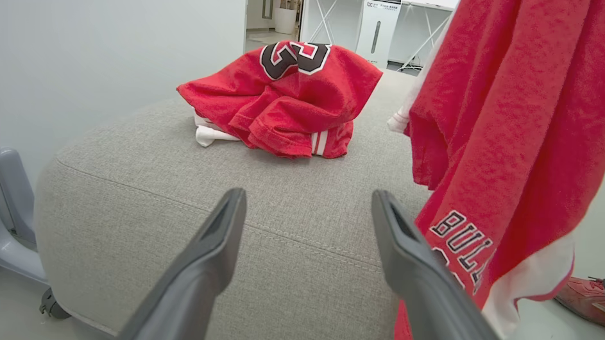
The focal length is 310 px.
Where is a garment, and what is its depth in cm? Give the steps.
Position in the image: (283, 100)
Endpoints: (272, 153), (283, 41)
Span in the image = √((283 − 272)² + (153 − 41)²) = 113 px
Actual span ≈ 12.0 cm
Depth = focal length × actual span ÷ span in the image = 310 × 12.0 ÷ 113 = 32.9 cm
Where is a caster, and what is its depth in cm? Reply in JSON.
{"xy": [49, 308], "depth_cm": 47.8}
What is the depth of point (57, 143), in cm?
60.0
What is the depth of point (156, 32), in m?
0.781
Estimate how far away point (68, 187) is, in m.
0.335
